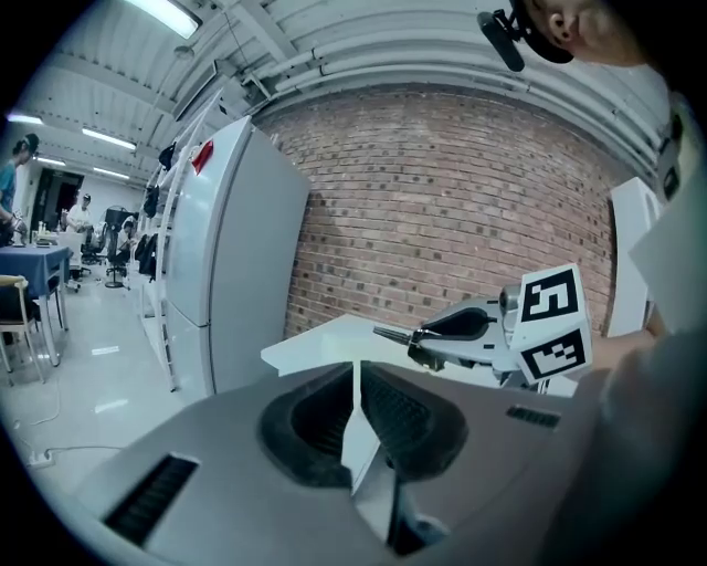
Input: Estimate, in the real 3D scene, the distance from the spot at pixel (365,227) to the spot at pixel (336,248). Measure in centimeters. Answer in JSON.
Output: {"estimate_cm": 20.5}
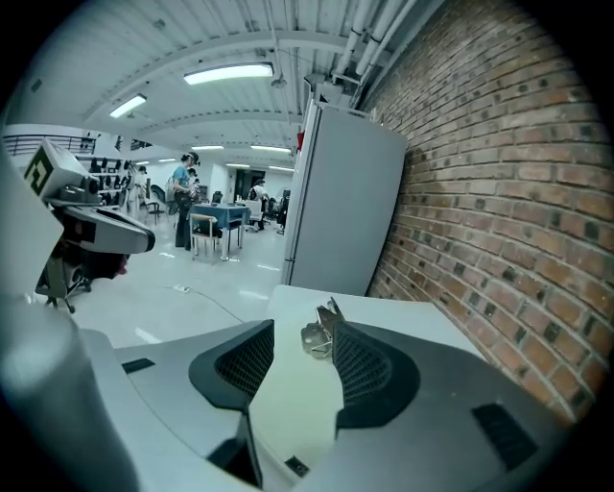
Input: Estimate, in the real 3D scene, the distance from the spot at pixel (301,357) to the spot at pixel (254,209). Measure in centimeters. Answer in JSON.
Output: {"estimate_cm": 365.8}
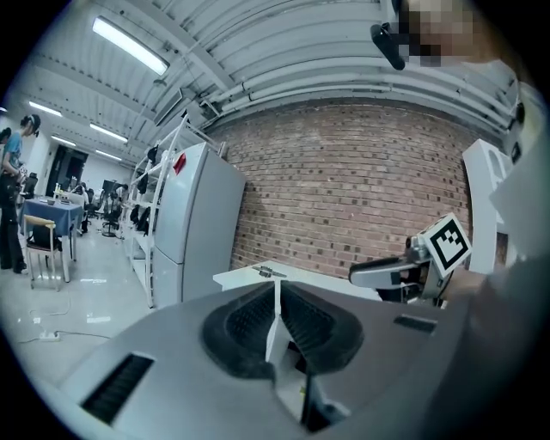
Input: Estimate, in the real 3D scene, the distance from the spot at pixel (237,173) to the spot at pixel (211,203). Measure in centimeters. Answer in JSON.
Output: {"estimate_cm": 38.5}
